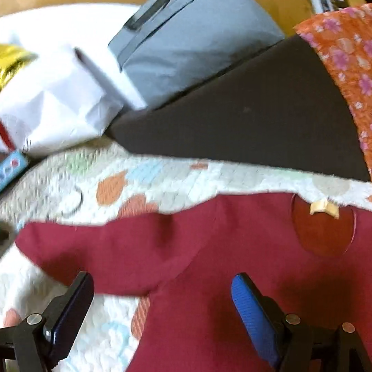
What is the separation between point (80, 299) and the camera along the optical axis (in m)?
0.079

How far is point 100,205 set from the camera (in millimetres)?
399

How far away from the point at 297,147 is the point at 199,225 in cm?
24.1

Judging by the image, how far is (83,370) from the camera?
0.160 metres

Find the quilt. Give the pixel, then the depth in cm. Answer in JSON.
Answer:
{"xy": [95, 347], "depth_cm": 18.7}

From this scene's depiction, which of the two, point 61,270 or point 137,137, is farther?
point 137,137

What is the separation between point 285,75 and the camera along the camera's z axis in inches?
11.68

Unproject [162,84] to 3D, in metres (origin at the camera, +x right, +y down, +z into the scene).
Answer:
(-0.047, -0.233, 0.441)

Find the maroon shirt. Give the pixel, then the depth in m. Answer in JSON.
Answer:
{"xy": [279, 286], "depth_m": 0.199}

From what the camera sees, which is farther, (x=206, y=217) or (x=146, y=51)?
(x=146, y=51)

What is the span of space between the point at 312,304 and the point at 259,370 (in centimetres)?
8.7

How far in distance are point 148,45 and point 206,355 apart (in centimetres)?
55.7

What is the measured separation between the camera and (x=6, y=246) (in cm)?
36.2

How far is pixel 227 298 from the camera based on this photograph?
8.02 inches

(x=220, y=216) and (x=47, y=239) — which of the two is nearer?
(x=220, y=216)

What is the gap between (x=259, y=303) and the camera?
0.257ft

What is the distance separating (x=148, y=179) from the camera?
1.410 feet

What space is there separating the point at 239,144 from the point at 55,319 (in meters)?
0.415

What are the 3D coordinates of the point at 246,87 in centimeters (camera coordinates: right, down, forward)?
(11.4, -18.3, 34.9)

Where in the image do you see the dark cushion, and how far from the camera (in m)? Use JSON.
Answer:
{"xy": [244, 120], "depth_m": 0.387}
